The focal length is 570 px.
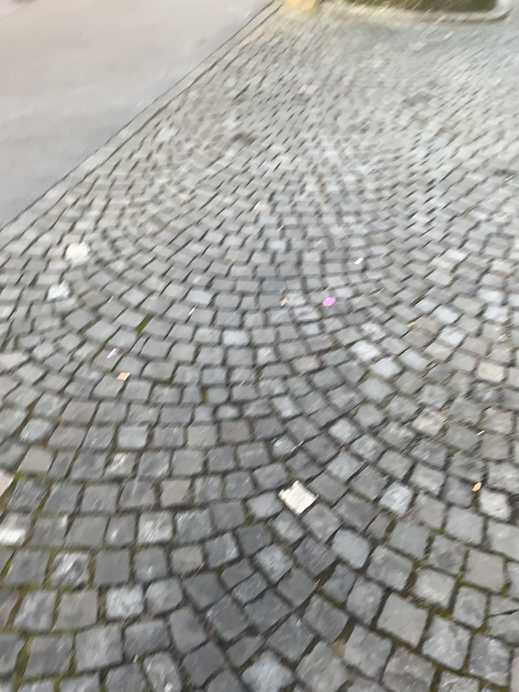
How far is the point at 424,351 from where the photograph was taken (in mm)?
1952

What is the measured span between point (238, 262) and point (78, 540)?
48.8 inches

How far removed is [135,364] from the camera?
76.1 inches

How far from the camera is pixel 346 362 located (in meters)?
1.93

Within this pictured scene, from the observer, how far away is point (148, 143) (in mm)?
3033

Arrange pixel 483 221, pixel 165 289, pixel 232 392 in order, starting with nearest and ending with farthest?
pixel 232 392 → pixel 165 289 → pixel 483 221

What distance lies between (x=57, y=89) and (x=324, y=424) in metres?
2.93

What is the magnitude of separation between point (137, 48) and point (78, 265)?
237cm

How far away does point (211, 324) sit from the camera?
2.07 meters

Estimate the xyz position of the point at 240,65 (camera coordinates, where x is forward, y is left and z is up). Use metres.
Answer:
(3.79, 0.12, 1.81)

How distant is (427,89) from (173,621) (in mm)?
3400

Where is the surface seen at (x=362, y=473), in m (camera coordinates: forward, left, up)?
(1.61, -0.29, -0.38)

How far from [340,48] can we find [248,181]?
1.92 metres

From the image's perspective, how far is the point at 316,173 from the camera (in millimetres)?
2820

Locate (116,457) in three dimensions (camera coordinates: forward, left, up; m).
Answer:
(1.66, 0.41, -0.34)

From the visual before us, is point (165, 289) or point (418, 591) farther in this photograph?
point (165, 289)

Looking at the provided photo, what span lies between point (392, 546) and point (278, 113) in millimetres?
2589

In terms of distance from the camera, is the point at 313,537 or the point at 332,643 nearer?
the point at 332,643

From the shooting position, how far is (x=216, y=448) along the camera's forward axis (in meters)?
1.68

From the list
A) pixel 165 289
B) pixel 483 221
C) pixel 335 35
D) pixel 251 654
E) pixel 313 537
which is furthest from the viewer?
pixel 335 35

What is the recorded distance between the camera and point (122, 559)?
4.70ft

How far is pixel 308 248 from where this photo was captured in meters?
2.38

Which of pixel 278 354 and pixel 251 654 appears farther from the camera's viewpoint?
pixel 278 354
